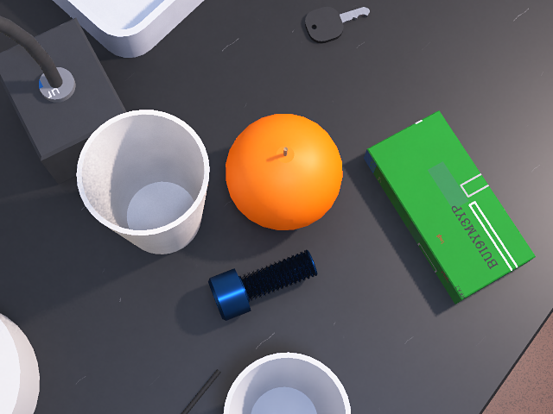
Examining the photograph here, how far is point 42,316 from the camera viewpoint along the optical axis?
1.928ft

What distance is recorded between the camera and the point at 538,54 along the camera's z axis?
648mm

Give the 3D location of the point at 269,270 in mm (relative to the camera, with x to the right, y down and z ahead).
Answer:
(-5, 43, 578)

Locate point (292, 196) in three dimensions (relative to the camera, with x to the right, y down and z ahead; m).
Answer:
(0.010, -0.007, 0.546)

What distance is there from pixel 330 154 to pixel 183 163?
9.8 cm

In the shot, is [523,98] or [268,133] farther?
[523,98]

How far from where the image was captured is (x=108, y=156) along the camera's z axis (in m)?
0.543

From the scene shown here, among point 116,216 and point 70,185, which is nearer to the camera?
point 116,216

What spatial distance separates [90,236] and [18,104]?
103 mm

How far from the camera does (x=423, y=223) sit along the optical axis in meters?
0.588

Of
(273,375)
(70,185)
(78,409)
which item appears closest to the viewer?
(273,375)

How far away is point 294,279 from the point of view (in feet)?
1.897

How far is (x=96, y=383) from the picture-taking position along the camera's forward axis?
1.889 ft

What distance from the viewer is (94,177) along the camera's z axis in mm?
533

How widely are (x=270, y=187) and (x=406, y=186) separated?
10.6 centimetres

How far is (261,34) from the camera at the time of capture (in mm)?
649

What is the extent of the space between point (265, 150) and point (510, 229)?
0.179 metres

